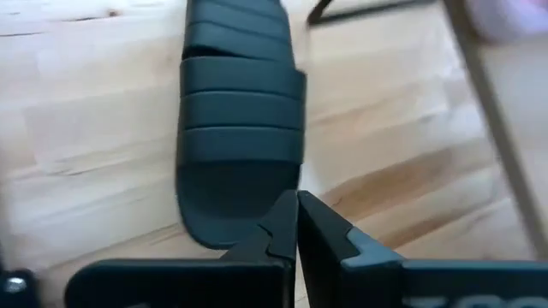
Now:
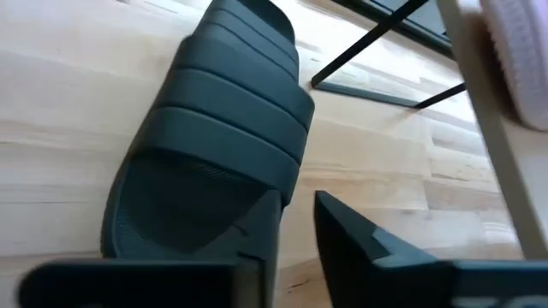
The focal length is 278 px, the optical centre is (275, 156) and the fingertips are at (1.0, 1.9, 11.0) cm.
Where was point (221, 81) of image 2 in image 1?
[222, 93]
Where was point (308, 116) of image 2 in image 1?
[302, 89]
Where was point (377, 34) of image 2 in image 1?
out of view
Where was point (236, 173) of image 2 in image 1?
[256, 160]
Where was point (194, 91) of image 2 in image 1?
[205, 111]
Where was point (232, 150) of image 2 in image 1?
[247, 144]
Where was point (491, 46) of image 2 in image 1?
out of view
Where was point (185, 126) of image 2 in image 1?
[207, 140]
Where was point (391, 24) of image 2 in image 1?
out of view
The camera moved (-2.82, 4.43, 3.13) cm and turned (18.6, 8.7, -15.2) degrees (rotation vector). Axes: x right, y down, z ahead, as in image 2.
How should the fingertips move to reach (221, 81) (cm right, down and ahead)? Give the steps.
In image 1: (222, 93)
Lens distortion: small
With the camera's turn undone = (222, 93) rotated by (-18.6, -8.7, 15.2) degrees = (186, 165)
Shift in y = 165 − 81 = 84 px
Pixels from centre = 165 − 156 = 9 px
Depth = (focal length × move down − pixels from centre × move ahead) / shift = (278 × 4.43 − 9 × 3.13) / 84 = (1231.54 − 28.17) / 84 = 1203.37 / 84 = 14.3 cm
Right of the camera = (x − centre x) × depth / focal length = (221 − 275) × 14.3 / 278 = -2.8 cm
Down from the camera = (y − centre y) × depth / focal length = (81 − 156) × 14.3 / 278 = -3.9 cm
Offset = (right, down, depth) − fingertips = (-2.8, -3.9, 14.3) − (1.0, 1.9, 11.0) = (-3.8, -5.8, 3.3) cm
Would closing now pinch that exact spot? no
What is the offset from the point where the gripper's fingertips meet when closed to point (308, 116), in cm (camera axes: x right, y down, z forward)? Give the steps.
In image 1: (302, 89)
Lens distortion: small
With the camera's turn undone = (302, 89) rotated by (-18.6, -8.7, 15.2) degrees = (264, 183)
Shift in y = 183 − 116 = 67 px
Pixels from centre = 183 − 156 = 27 px
Depth = (focal length × move down − pixels from centre × move ahead) / shift = (278 × 4.43 − 27 × 3.13) / 67 = (1231.54 − 84.51) / 67 = 1147.03 / 67 = 17.1 cm
Right of the camera = (x − centre x) × depth / focal length = (308 − 275) × 17.1 / 278 = 2.0 cm
Down from the camera = (y − centre y) × depth / focal length = (116 − 156) × 17.1 / 278 = -2.5 cm
Offset = (right, down, depth) − fingertips = (2.0, -2.5, 17.1) − (1.0, 1.9, 11.0) = (1.0, -4.4, 6.1) cm
Would closing now pinch that exact spot? no
